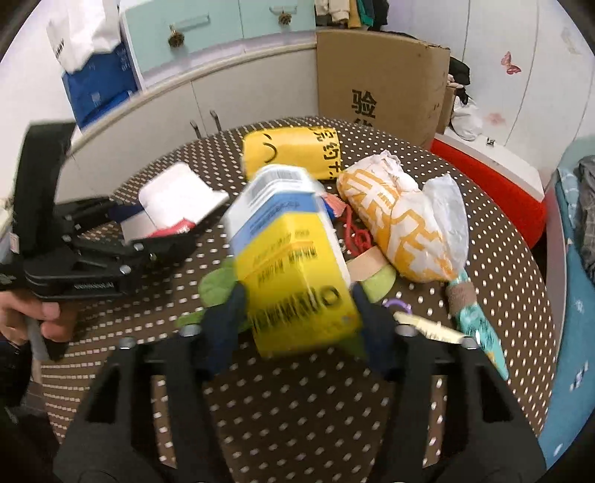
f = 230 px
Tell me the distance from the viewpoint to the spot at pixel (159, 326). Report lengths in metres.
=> around 0.139 m
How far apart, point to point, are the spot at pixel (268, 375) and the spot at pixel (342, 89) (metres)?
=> around 0.900 m
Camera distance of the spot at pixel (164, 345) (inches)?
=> around 2.5 in
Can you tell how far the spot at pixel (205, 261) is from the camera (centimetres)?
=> around 17.2 cm
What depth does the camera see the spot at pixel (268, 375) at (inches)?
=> around 4.6 in
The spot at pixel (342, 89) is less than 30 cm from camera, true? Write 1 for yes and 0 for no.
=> 0
